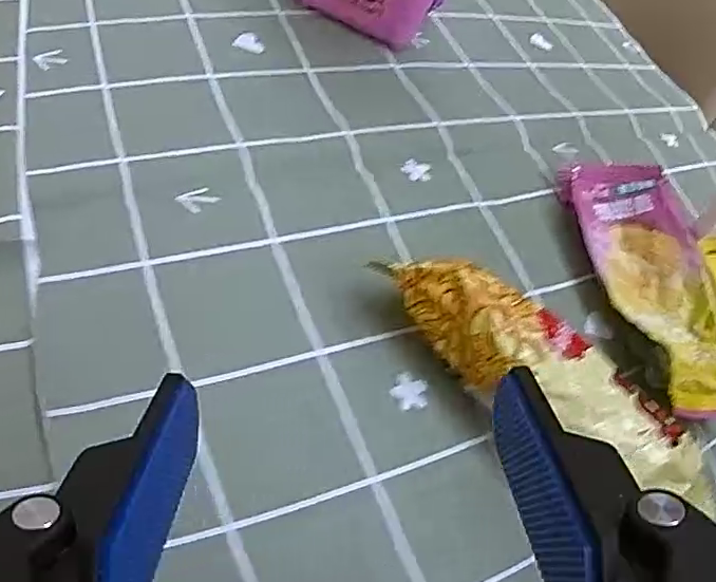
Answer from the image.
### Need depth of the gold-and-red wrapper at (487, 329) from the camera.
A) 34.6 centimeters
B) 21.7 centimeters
B

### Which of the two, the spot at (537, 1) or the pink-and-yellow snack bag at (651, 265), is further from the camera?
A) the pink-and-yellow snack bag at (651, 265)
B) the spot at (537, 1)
B

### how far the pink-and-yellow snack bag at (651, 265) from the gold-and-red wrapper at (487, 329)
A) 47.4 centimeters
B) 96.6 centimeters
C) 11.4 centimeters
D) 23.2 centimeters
C

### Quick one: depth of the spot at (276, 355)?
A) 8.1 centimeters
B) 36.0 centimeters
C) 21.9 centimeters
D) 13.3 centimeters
C

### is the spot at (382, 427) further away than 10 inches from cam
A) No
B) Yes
A

